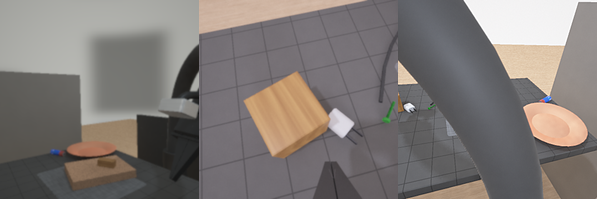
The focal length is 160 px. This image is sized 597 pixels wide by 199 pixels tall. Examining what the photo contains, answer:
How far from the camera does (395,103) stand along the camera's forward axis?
220 millimetres

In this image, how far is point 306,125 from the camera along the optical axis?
156 millimetres

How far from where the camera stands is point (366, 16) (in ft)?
0.924

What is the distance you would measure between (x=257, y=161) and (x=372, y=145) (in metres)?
0.147

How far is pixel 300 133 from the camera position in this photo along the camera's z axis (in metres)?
0.153

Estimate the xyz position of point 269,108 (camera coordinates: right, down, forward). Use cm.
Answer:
(-2.8, 0.9, 16.5)

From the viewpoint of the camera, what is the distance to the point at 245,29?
291 millimetres

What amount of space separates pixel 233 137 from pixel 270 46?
15.1 cm

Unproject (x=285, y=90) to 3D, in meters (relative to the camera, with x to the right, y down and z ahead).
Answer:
(-0.013, -0.009, 0.171)

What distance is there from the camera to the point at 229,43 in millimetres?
282

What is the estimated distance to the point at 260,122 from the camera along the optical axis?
161 millimetres

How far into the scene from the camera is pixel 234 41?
283mm

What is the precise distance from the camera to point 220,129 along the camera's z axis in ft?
0.751

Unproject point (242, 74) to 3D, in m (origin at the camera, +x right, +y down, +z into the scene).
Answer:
(-0.084, -0.038, 0.258)
